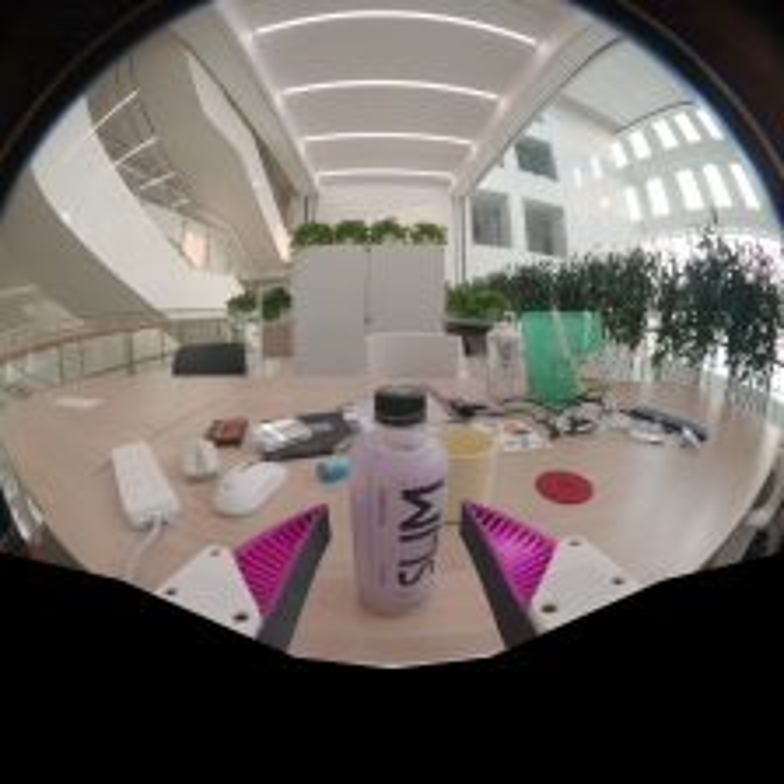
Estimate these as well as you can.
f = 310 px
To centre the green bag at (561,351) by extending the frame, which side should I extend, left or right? right
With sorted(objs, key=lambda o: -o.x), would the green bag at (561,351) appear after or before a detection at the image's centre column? before
